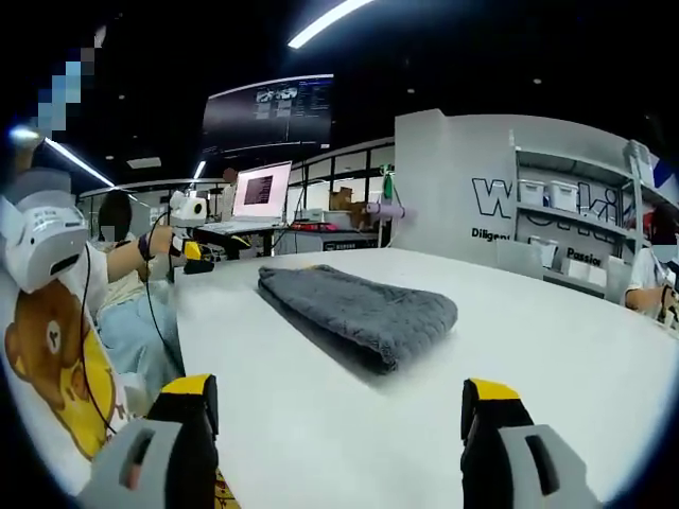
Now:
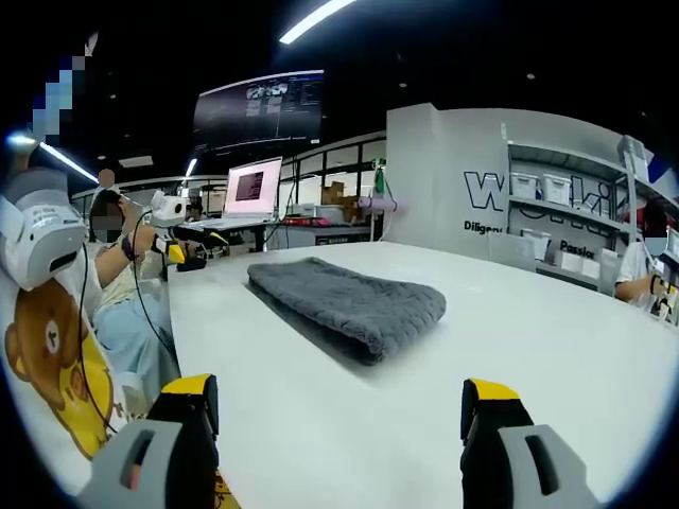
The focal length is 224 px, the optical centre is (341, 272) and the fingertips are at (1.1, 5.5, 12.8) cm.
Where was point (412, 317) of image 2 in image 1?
[425, 326]
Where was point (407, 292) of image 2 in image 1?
[419, 299]
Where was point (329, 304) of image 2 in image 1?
[341, 312]
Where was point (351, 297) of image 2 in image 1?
[362, 304]
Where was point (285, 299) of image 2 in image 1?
[296, 305]
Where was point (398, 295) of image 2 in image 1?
[410, 302]
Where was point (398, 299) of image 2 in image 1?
[410, 307]
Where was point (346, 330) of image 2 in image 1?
[358, 338]
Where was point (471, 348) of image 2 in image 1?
[483, 357]
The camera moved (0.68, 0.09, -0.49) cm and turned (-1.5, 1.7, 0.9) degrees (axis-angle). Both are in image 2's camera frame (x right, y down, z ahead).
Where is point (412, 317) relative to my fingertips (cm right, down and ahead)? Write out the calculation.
Match in image 1: (425, 326)
Lens distortion: small
Corrected for the turn = (425, 326) rotated by (1.5, -1.7, -0.9) degrees = (418, 318)
Disparity in x = 418 - 412 = 6 px, too small to triangulate
Estimated depth ≈ 24.8 cm
Right of the camera ≈ 8.3 cm
Down from the camera ≈ 5.2 cm
Offset = (right, down, depth) - fingertips = (8.3, 5.2, 24.8) - (1.1, 5.5, 12.8) = (7.2, -0.3, 12.0) cm
Between the fingers? no
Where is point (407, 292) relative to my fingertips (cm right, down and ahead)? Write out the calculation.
Match in image 1: (419, 299)
Lens distortion: small
Corrected for the turn = (419, 299) rotated by (1.5, -1.7, -0.9) degrees = (412, 292)
Disparity in x = 412 - 407 = 5 px, too small to triangulate
Estimated depth ≈ 31.9 cm
Right of the camera ≈ 9.8 cm
Down from the camera ≈ 2.9 cm
Offset = (right, down, depth) - fingertips = (9.8, 2.9, 31.9) - (1.1, 5.5, 12.8) = (8.7, -2.6, 19.1) cm
Between the fingers? no
